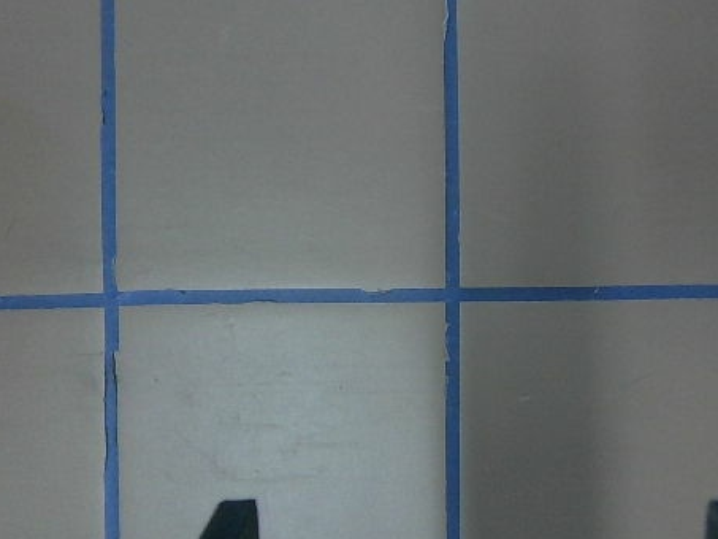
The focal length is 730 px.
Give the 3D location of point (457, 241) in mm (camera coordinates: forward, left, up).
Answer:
(516, -70, 20)

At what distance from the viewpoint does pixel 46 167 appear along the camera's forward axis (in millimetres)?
536

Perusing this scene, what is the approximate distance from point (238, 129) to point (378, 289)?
15.0 cm

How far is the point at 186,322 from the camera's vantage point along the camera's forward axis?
53.2cm

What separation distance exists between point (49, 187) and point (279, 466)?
25.5cm

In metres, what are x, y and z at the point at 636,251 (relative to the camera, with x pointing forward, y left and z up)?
(0.507, -0.196, 0.013)

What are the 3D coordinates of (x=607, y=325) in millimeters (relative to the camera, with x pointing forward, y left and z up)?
(510, -176, -40)

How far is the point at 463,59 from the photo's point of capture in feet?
1.681

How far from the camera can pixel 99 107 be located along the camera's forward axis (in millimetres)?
532

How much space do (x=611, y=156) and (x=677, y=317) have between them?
0.407 feet

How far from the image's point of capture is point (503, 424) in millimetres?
517

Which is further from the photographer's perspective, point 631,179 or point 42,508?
point 42,508

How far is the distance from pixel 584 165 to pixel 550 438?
19.5 cm

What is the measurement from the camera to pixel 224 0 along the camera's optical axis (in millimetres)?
524

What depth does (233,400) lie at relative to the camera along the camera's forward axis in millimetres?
531

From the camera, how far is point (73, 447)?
0.540 m

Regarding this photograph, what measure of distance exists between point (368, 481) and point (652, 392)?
211mm

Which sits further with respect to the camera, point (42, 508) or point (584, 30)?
point (42, 508)

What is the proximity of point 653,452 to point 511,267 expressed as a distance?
16.6 cm

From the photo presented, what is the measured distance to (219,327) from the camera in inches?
20.88
